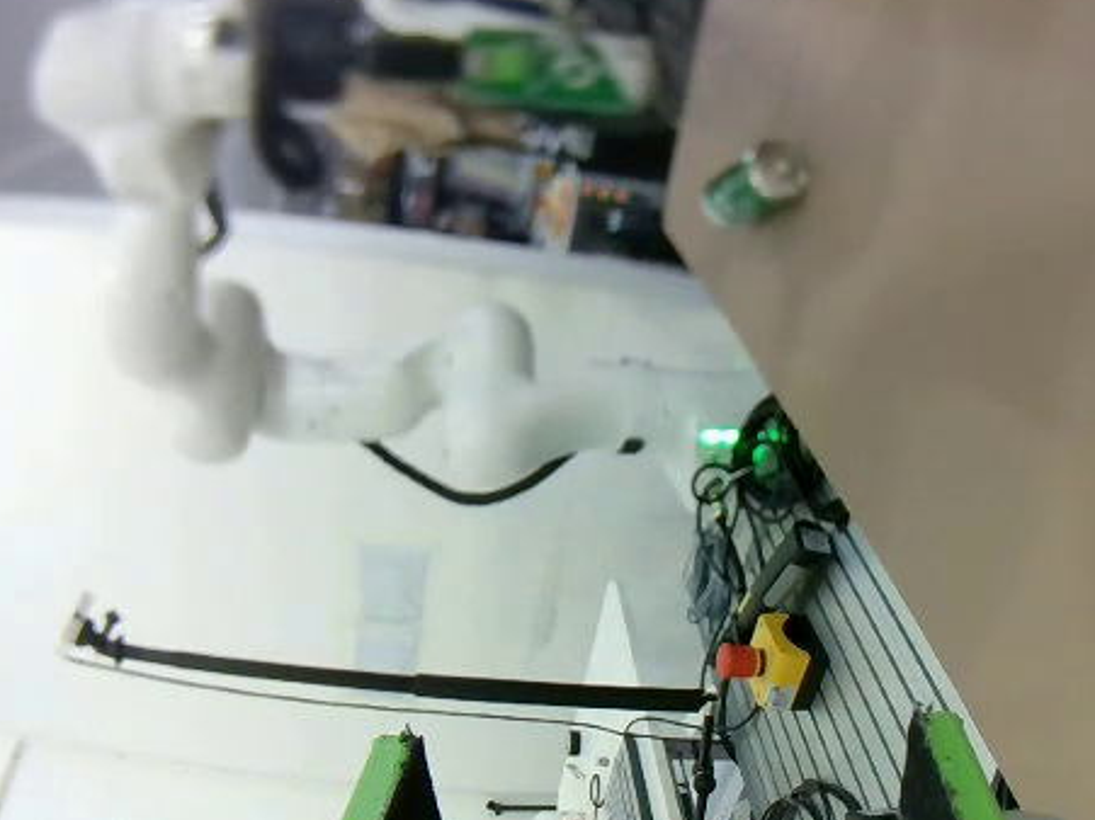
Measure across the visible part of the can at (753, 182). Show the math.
Physical size: about 5.4 cm
Edges: (738, 162), (776, 213)
Apparent size = sqrt((776 - 738)^2 + (213 - 162)^2) = 64 px
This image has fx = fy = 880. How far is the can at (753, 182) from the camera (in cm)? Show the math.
Depth = focal length * physical size / apparent size = 880 * 5.4 / 64 = 74.2 cm
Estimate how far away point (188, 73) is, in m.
0.487
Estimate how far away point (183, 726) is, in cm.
230.3
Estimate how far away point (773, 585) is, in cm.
94.9
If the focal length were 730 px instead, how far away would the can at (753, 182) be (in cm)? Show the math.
Depth = focal length * physical size / apparent size = 730 * 5.4 / 64 = 61.6 cm
